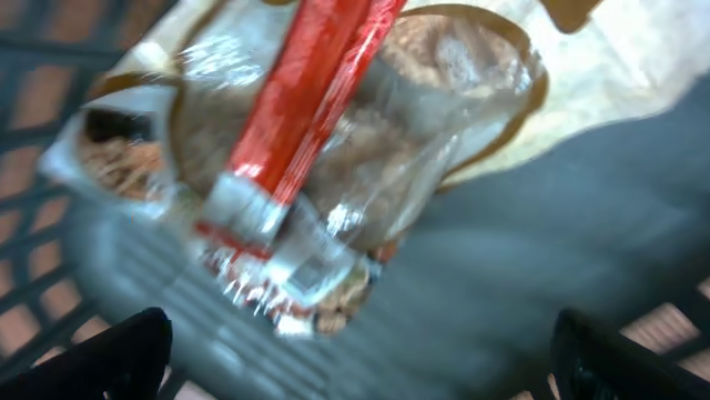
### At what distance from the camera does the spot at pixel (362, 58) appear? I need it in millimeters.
about 127 mm

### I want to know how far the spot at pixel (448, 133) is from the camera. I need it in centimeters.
about 14.6 cm

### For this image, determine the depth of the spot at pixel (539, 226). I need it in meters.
about 0.174 m

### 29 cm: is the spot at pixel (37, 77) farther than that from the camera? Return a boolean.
false

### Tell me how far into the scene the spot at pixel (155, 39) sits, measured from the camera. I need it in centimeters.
about 14.6 cm

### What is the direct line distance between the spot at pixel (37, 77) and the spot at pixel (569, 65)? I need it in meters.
about 0.188 m

